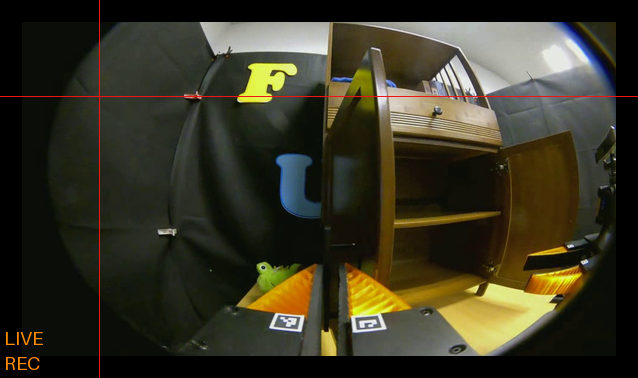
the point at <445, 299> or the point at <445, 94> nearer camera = the point at <445, 299>
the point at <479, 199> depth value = 49.9 centimeters
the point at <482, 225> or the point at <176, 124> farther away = the point at <176, 124>
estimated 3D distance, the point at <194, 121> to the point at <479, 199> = 123.1 centimeters
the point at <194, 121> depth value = 71.1 centimeters
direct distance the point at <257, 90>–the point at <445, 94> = 90.4 centimeters
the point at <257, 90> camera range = 79.5 centimeters
